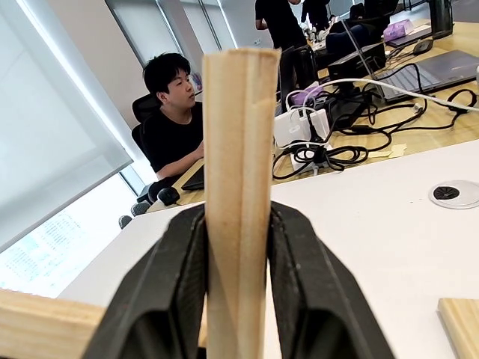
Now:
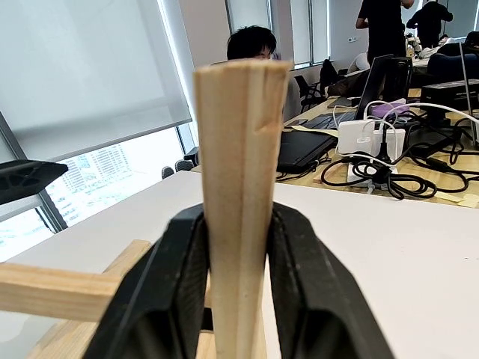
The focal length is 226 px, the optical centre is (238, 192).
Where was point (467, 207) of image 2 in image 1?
[397, 157]
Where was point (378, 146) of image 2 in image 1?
[308, 130]
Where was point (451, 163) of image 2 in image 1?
[372, 124]
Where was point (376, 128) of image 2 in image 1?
[300, 115]
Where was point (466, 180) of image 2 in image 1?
[388, 134]
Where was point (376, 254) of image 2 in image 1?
[339, 228]
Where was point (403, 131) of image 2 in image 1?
[323, 110]
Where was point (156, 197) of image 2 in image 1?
[119, 254]
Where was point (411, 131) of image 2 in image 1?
[331, 107]
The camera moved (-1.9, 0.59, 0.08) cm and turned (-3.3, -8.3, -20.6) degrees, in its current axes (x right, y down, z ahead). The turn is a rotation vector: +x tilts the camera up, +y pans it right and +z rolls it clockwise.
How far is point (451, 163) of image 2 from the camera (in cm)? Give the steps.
Same point in image 1: (372, 124)
Lens distortion: small
With the camera's turn undone = (372, 124) rotated by (3.3, 8.3, 20.6) degrees = (443, 166)
Disparity in x = 443 - 451 = -8 px, too small to triangulate
Depth by eye ~ 50.0 cm
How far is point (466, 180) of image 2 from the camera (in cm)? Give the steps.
Same point in image 1: (388, 134)
Lens distortion: small
With the camera's turn undone = (388, 134) rotated by (3.3, 8.3, 20.6) degrees = (457, 183)
Disparity in x = 457 - 466 = -9 px, too small to triangulate
Depth by eye ~ 43.0 cm
